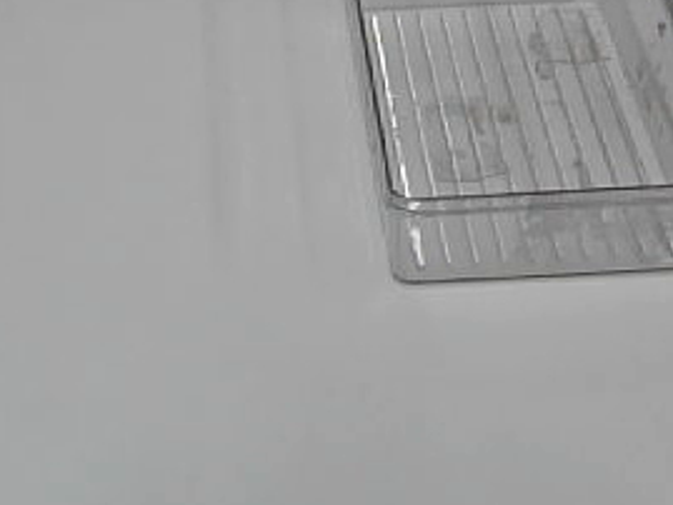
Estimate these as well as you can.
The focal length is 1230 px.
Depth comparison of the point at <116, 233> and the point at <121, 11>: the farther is the point at <121, 11>.
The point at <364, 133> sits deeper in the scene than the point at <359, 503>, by 12.8 centimeters.
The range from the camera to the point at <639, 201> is 45.0 centimeters.
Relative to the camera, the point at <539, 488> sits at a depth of 41.9 centimeters.
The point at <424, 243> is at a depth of 47.1 centimeters.
